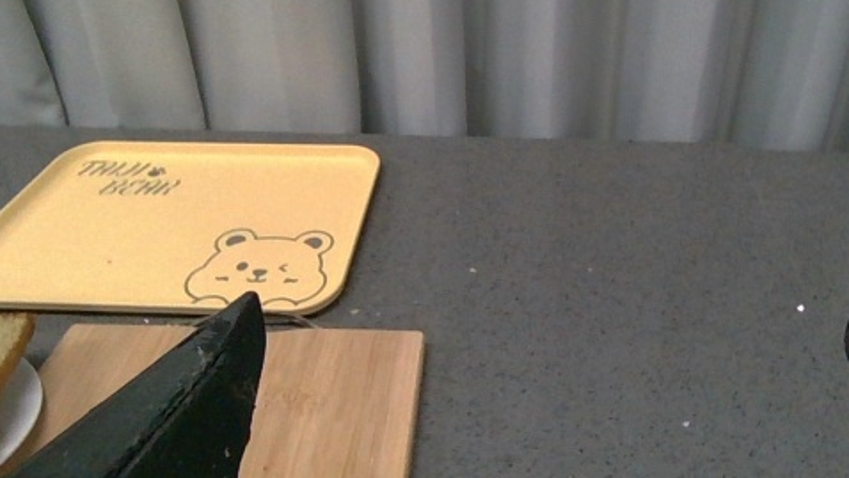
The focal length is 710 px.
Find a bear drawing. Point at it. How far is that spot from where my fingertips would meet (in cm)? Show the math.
Where the fingertips would meet: pixel (537, 311), depth: about 10.0 cm
Bear drawing: pixel (274, 267), depth: about 54.3 cm
Forward = object depth - fingertip depth = 54.3 - 10.0 = 44.3 cm
Right of the fingertips: about -16.8 cm
Down from the fingertips: about 6.6 cm
Total distance = sqrt(forward^2 + right^2 + down^2) = sqrt(44.3^2 + (-16.8)^2 + 6.6^2) = 47.8 cm
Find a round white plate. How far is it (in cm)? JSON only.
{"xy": [22, 400], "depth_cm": 40.9}
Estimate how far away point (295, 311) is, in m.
0.492
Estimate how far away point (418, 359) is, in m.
0.443
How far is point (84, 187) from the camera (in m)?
0.646
